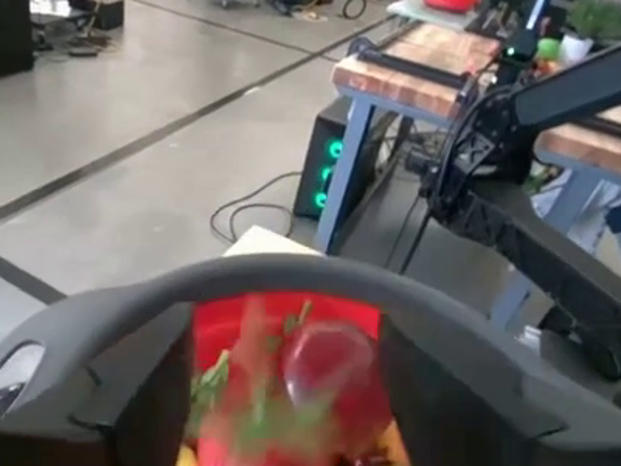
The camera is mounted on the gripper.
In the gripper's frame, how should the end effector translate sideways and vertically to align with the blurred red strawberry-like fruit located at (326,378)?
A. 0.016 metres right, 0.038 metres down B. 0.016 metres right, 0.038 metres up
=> A.
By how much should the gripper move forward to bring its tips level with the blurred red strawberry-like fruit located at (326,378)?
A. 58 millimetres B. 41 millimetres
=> B.
